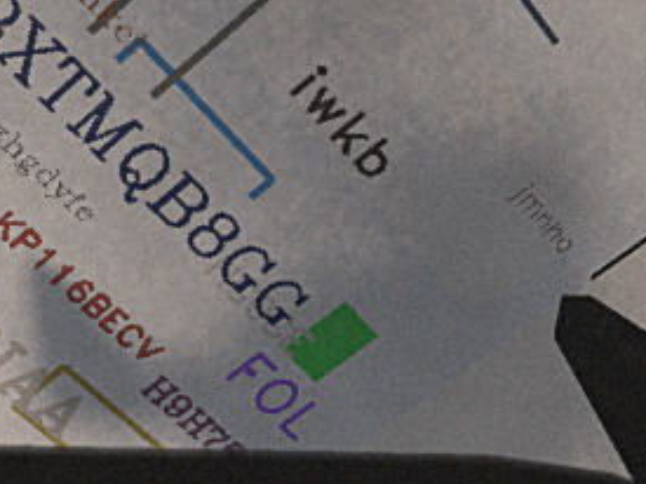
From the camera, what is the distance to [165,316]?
0.135 metres

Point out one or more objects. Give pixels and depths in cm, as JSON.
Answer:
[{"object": "book", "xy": [233, 92], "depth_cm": 11.5}]

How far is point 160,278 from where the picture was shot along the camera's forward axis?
131 millimetres

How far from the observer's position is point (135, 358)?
5.45 inches

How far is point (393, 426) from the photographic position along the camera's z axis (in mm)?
169

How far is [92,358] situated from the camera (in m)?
0.137
